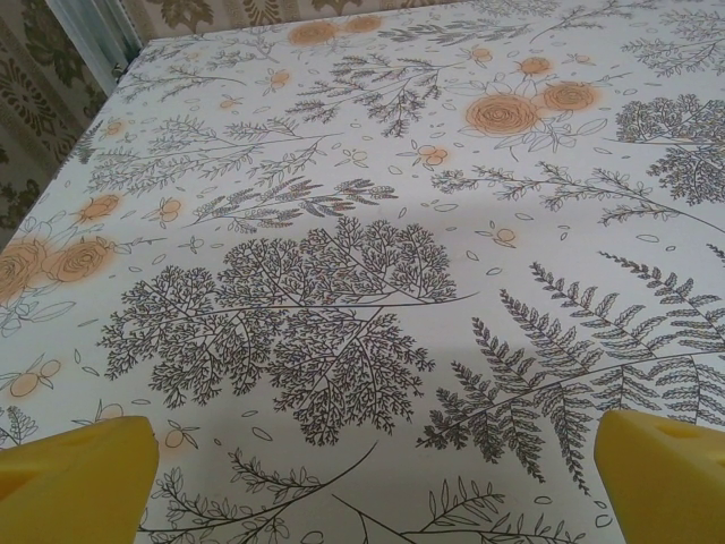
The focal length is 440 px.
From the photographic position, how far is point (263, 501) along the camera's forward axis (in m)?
0.145

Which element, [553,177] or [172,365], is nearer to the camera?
[172,365]

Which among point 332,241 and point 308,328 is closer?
point 308,328

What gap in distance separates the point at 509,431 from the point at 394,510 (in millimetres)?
46

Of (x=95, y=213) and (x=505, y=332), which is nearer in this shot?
(x=505, y=332)

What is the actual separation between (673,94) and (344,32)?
0.759ft

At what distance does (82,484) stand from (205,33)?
0.399m

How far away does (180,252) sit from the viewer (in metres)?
0.220

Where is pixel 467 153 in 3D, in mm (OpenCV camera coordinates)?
(54, -64, 237)

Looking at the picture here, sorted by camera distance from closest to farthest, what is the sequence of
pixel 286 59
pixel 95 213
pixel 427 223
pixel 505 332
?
pixel 505 332
pixel 427 223
pixel 95 213
pixel 286 59

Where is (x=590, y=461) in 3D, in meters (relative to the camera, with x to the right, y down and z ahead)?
(0.071, 0.060, 0.139)

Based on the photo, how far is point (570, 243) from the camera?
192mm

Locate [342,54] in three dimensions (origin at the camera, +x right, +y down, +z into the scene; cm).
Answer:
(-1.7, -15.9, 32.2)

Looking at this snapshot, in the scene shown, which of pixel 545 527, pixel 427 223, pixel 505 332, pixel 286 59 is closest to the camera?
pixel 545 527

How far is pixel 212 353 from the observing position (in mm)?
182

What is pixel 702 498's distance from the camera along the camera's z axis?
0.218 ft

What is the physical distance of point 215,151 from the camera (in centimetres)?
26.9

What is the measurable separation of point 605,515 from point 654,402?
0.138 ft

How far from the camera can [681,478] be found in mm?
71

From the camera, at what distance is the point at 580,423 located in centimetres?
14.7

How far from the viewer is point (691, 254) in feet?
0.592

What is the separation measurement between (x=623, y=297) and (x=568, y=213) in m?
0.048

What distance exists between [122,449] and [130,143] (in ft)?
0.851
